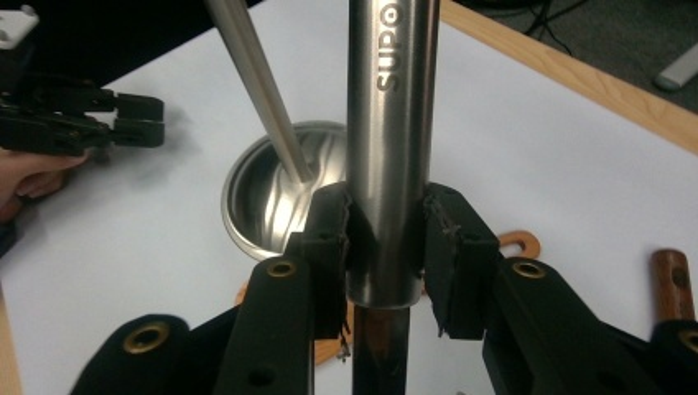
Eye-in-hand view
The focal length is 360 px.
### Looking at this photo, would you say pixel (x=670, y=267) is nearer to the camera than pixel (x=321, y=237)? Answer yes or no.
no

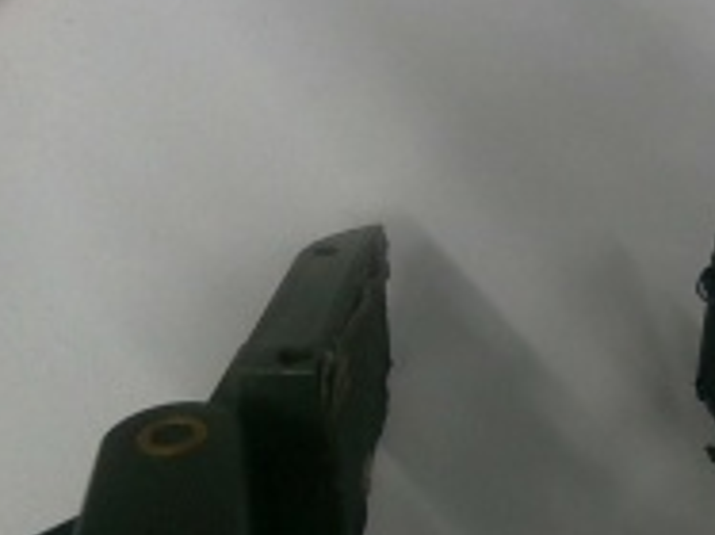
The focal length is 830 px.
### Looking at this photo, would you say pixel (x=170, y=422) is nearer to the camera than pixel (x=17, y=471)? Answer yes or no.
yes

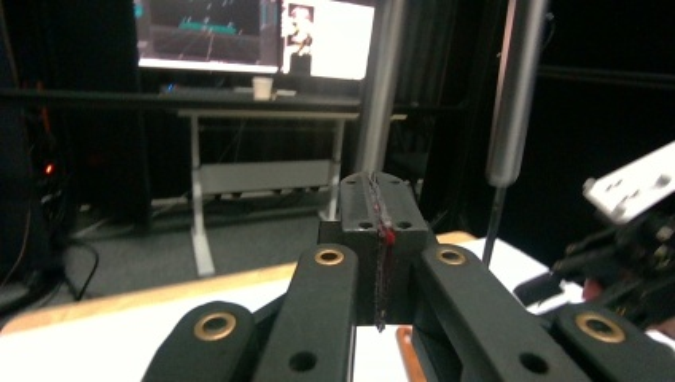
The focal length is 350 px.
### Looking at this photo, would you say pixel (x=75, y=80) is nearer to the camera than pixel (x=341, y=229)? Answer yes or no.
no

